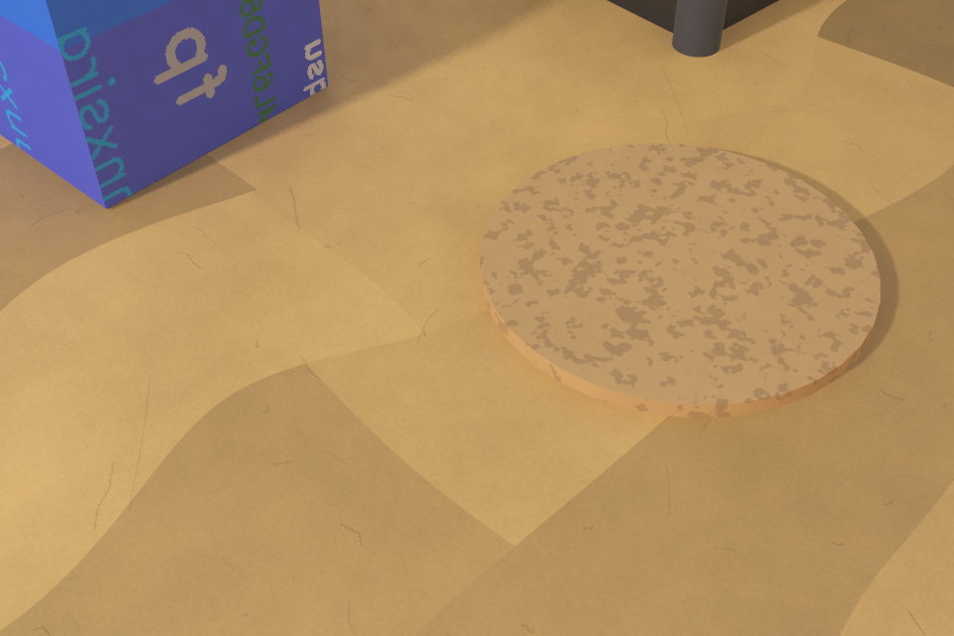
Find the difference in distance from the camera, pixel (591, 313) versus pixel (728, 573). A rough figure will do.
Answer:
About 4 centimeters.
Is the coaster at pixel (680, 280) at less than 60 centimeters from the camera? (yes/no)
Answer:
yes
Please report the distance between the lens and pixel (587, 296). A rough figure will do.
Answer:
The camera is 25 centimeters from pixel (587, 296).
